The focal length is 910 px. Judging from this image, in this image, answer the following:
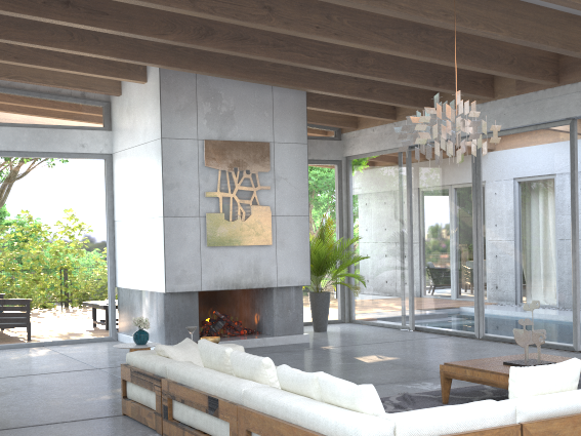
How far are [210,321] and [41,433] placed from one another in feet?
18.4

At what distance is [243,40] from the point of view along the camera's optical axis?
998 cm

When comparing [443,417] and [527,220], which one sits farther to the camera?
[527,220]

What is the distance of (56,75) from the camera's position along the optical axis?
1243cm

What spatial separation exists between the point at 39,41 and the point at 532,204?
606 cm

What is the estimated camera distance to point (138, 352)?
7.33 meters

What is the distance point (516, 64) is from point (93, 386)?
5752 mm

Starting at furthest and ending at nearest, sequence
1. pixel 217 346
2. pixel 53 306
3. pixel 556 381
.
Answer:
pixel 53 306 > pixel 217 346 > pixel 556 381

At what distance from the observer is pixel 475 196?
39.8 feet

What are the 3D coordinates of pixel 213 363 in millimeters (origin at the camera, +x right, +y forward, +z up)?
(-527, 6261, -1003)

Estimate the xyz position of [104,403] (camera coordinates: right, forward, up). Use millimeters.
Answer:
(-1625, 7989, -1622)

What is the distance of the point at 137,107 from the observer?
12.2m

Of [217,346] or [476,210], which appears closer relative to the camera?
[217,346]

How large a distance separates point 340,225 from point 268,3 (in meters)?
6.59

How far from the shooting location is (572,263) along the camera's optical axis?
34.5 feet

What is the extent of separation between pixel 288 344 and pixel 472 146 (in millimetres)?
6010

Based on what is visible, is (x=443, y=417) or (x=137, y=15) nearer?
(x=443, y=417)

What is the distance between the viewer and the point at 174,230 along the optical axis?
11432 mm

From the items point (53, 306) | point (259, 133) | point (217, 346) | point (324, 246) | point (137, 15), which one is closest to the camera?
point (217, 346)

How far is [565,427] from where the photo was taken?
471 cm

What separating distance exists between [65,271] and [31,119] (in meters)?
2.14

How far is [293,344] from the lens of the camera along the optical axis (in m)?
12.1

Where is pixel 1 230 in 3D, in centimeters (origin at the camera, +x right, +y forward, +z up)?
(-390, 1259, -18)
